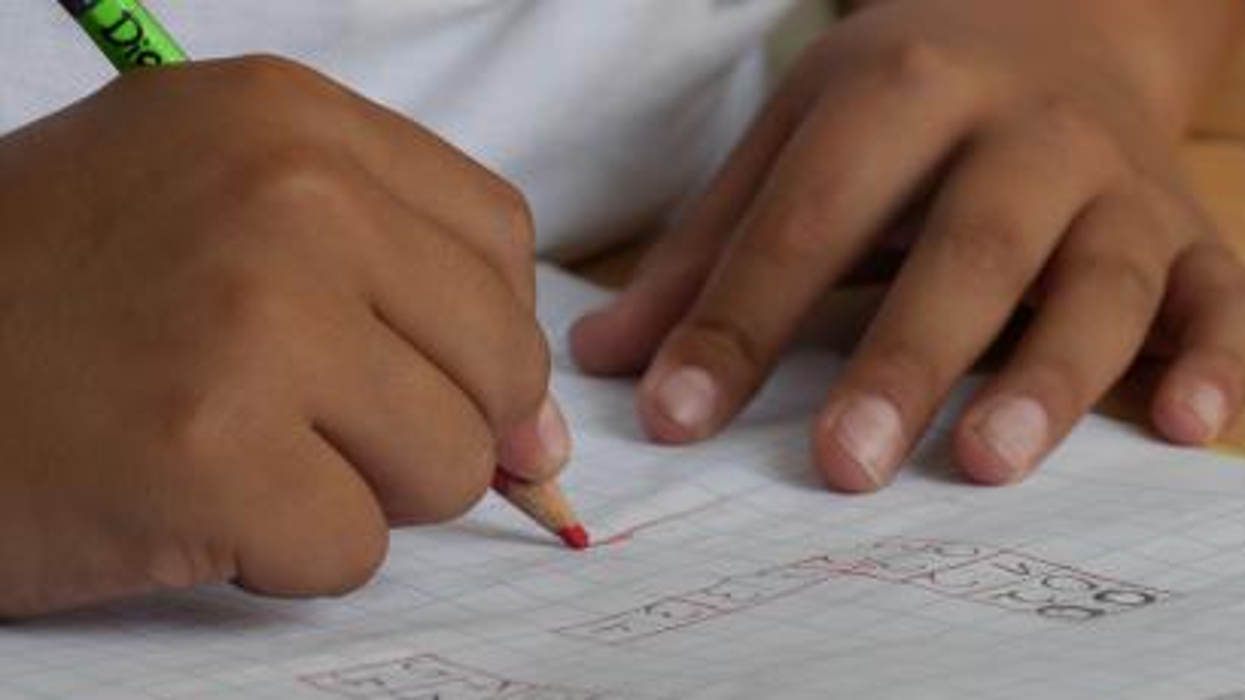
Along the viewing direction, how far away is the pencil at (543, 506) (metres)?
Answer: Approximately 0.577 metres
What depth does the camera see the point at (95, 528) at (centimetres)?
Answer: Approximately 53.1 centimetres
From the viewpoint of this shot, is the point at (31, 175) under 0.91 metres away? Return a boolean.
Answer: True
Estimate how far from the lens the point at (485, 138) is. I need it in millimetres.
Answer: Approximately 741 millimetres
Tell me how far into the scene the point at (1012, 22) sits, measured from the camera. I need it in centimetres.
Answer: Approximately 72.3 centimetres
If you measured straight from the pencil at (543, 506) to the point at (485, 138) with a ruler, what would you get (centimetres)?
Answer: Approximately 17.9 centimetres
